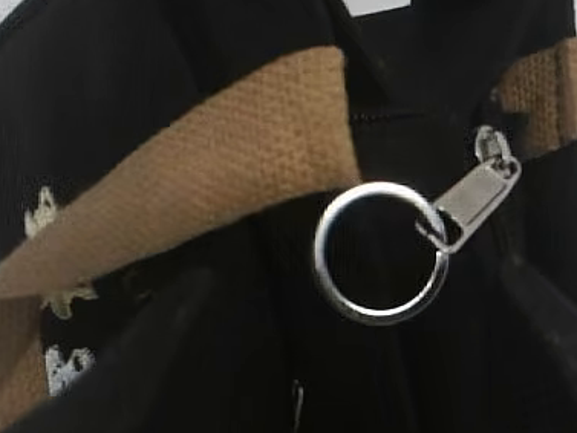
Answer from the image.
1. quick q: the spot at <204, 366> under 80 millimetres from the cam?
no
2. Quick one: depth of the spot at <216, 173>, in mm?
134 millimetres
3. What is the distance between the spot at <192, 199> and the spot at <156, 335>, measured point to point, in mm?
46 millimetres
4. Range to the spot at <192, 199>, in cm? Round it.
14 centimetres
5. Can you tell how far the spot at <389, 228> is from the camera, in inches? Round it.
5 inches
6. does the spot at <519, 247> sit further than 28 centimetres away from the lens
no
